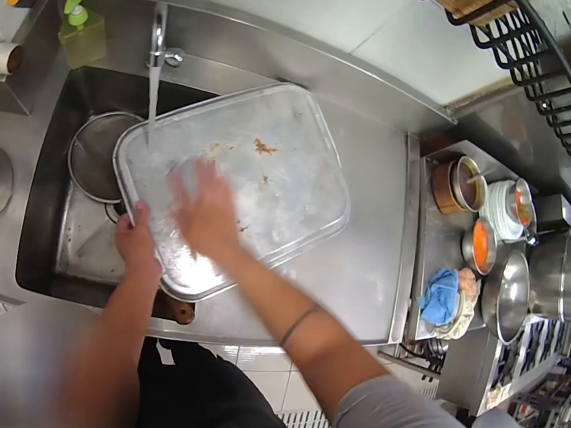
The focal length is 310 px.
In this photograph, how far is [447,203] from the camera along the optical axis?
78.2cm

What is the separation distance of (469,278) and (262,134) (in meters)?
0.72

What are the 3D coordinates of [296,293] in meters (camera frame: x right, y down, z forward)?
(0.018, 0.119, 0.455)

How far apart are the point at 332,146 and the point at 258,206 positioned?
8.92 inches

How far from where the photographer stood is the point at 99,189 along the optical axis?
0.63 m

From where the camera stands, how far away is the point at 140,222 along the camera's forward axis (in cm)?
48.9

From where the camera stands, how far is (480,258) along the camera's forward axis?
854 mm

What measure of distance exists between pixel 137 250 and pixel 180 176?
0.16 meters

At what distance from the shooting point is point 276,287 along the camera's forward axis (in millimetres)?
458

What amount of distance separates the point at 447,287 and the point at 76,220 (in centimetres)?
97.9

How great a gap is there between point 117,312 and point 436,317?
0.73m

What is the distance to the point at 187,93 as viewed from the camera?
72.0 cm

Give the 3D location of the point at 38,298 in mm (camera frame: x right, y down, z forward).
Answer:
(-404, 145, 383)

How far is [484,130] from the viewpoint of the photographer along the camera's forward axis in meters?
0.81

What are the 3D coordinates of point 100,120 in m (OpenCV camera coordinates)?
(-0.488, -0.251, 0.700)

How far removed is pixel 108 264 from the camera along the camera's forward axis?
701mm

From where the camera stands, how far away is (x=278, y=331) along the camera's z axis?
1.398 ft

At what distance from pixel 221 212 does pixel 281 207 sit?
13.4 centimetres
